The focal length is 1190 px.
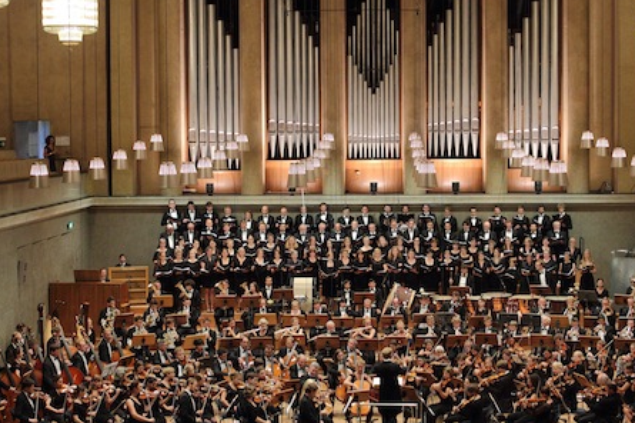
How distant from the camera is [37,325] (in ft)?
67.1

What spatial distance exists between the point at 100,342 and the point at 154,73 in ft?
26.4

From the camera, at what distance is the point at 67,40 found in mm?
13003

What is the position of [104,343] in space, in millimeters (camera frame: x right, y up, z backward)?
(-3139, -1949, -17756)

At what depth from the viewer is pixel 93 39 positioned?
2411cm

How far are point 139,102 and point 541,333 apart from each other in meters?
10.5

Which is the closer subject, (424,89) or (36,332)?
(36,332)

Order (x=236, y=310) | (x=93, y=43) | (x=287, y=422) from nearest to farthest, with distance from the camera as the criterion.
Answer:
(x=287, y=422), (x=236, y=310), (x=93, y=43)

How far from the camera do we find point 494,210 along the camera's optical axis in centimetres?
2329

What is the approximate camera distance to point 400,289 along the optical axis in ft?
65.7

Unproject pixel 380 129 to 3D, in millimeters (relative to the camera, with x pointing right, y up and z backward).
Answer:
(1295, 1692, -24471)

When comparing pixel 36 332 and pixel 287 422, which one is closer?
pixel 287 422

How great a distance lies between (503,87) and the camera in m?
24.1

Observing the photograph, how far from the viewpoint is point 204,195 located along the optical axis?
80.0 ft

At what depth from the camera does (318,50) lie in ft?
79.9

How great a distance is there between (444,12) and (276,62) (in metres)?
3.62

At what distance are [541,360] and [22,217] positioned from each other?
869 centimetres

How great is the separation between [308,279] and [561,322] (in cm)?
476

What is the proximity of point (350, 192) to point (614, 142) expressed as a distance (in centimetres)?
551

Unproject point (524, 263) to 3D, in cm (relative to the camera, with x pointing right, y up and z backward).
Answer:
(372, -94, -2125)

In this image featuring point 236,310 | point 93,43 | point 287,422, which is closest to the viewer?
point 287,422

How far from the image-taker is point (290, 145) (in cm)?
2458
